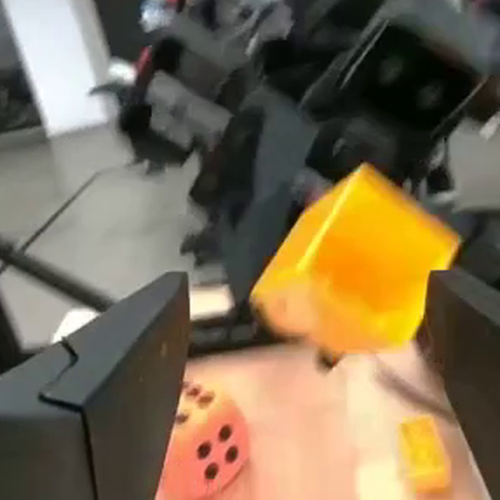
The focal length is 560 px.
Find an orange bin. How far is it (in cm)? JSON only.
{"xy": [340, 291], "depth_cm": 13.4}
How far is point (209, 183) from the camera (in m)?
0.232
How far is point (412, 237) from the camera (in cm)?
14.1
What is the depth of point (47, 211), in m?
4.053
